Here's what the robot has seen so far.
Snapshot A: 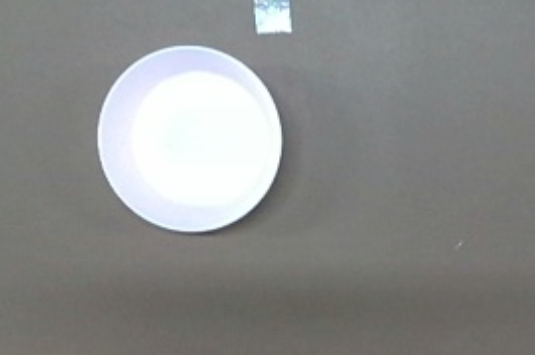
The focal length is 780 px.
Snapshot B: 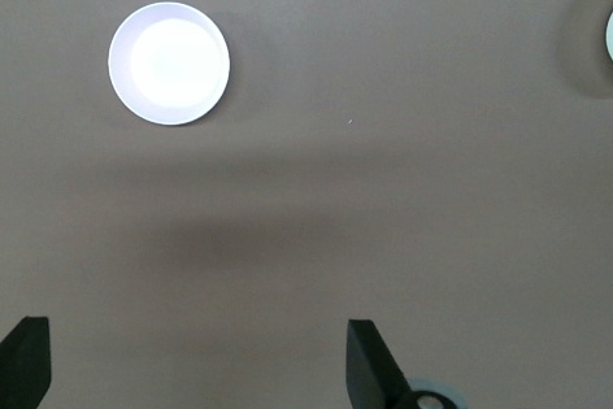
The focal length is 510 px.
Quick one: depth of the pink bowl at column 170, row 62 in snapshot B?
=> 53.6 cm
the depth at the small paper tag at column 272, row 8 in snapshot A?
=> 52.8 cm
